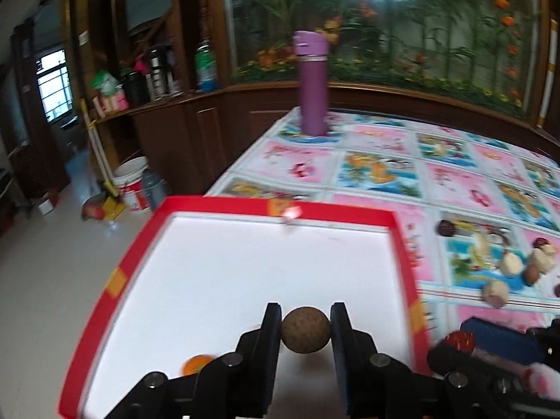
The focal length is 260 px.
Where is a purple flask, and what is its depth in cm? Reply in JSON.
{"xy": [310, 45], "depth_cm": 36.8}
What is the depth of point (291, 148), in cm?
45.0
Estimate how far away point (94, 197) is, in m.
1.63
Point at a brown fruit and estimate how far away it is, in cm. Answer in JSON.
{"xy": [305, 329], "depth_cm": 10.5}
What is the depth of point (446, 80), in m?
0.99
